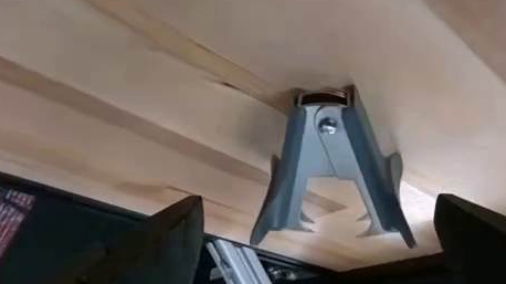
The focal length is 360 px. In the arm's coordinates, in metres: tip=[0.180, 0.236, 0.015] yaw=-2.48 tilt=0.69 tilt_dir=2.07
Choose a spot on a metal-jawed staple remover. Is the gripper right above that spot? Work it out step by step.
Metal-jawed staple remover: at (330, 147)
Where the gripper would land: (330, 162)
Gap right in the image: about 0.000 m
Gap up in the image: about 0.006 m
Image right, in the arm's axes = (cos(yaw), sin(yaw)) = (cos(-2.48), sin(-2.48)) = (-0.789, -0.614)
Image up, in the arm's axes = (-sin(yaw), cos(yaw)) = (0.614, -0.789)
Move = gap right * image right + gap up * image up = 0.000 * (-0.789, -0.614) + 0.006 * (0.614, -0.789) = (0.004, -0.005) m
Goal = tip + move = (0.180, 0.236) + (0.004, -0.005) = (0.184, 0.231) m
Distance to move = sqrt(0.004^2 + (-0.005)^2) = 0.006 m
Lined up (within 0.02 m)? 0.006 < 0.02, so yes
